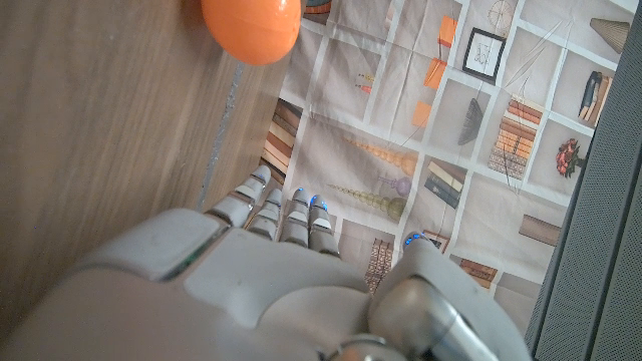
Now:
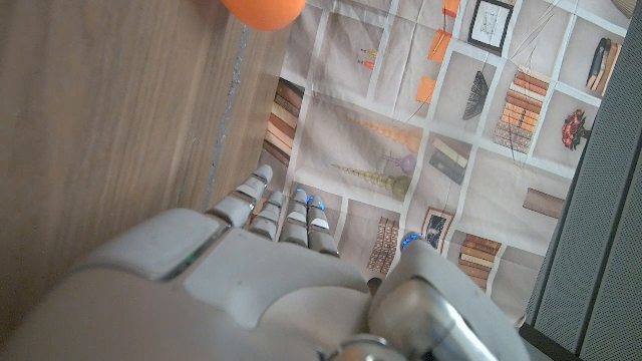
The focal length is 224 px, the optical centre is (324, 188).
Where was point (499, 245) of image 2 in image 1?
[495, 271]
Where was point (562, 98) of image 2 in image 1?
[555, 127]
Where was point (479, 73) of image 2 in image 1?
[474, 100]
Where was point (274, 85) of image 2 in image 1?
[272, 105]
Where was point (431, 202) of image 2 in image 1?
[426, 225]
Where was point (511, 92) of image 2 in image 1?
[505, 120]
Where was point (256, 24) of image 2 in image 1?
[246, 60]
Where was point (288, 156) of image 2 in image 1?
[284, 175]
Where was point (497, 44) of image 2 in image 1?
[490, 73]
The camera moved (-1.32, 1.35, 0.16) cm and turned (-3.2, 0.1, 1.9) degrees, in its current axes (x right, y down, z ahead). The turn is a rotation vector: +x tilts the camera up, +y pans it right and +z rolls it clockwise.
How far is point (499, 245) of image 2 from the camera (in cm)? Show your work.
In image 1: (495, 271)
Lens distortion: small, but non-square pixels can throw off triangulation
Depth by eye: about 60.4 cm
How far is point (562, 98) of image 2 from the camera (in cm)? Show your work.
In image 1: (555, 127)
Lens distortion: small, but non-square pixels can throw off triangulation
Depth by eye: about 57.6 cm
